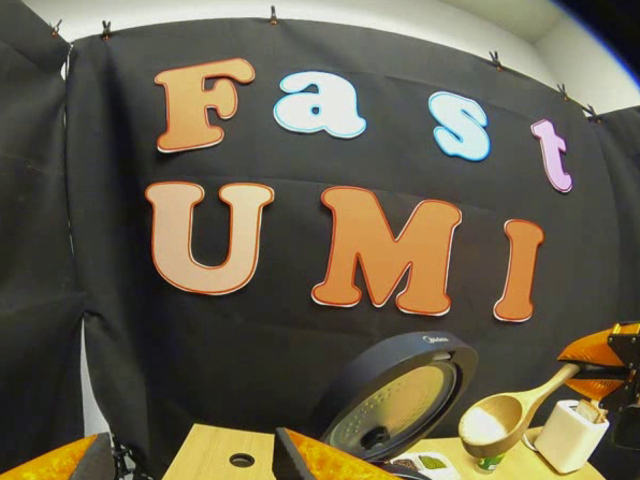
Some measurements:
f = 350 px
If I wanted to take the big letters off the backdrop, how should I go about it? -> Ease each letter away slowly from its edges so that neither it nor the cloth gets torn.
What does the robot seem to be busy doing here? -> Cooking with a wooden ladle
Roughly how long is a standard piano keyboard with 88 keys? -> A standard 88-key piano keyboard is roughly 1.2 metres long.
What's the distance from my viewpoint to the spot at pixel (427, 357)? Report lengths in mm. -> 338 mm
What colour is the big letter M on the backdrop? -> The letter M is orange-brown.
